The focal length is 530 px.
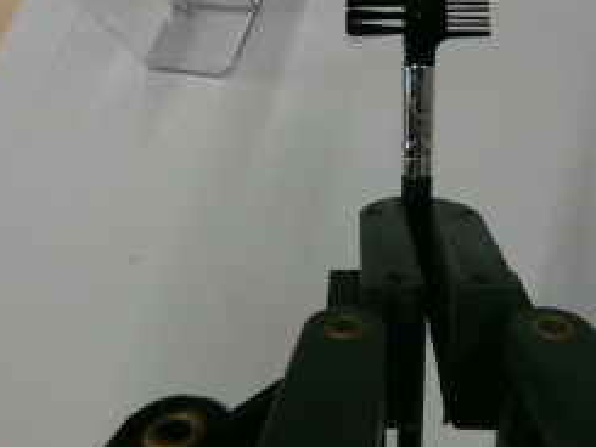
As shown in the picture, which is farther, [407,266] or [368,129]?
[368,129]

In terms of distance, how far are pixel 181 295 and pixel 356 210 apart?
8.7cm

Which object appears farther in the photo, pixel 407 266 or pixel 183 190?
pixel 183 190

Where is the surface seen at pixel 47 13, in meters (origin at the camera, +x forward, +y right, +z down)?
(0.357, -0.158, -0.135)

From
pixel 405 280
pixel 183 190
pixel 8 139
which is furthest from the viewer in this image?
pixel 8 139

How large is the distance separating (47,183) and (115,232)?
60mm

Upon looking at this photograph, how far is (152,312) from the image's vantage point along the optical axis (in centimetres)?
24.8

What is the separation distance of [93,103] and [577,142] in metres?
0.254

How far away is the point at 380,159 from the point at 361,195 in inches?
0.73

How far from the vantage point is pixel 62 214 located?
0.956ft

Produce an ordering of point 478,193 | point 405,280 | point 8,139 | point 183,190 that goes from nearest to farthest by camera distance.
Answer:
point 405,280 → point 478,193 → point 183,190 → point 8,139

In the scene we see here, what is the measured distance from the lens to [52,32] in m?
0.348

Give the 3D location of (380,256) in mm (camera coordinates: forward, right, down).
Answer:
(86, 14, 5)

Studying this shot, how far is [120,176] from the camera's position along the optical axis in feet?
0.934

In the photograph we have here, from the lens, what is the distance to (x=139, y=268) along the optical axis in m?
0.260

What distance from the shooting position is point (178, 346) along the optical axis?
237mm

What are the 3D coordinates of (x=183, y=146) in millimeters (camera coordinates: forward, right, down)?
(275, -56, -39)

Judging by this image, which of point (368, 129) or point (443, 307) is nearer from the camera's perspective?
point (443, 307)

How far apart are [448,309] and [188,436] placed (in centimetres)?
4.1

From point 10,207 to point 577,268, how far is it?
28.6cm

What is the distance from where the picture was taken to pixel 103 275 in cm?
26.7

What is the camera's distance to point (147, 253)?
0.261 metres

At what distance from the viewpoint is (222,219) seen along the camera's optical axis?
0.251 meters
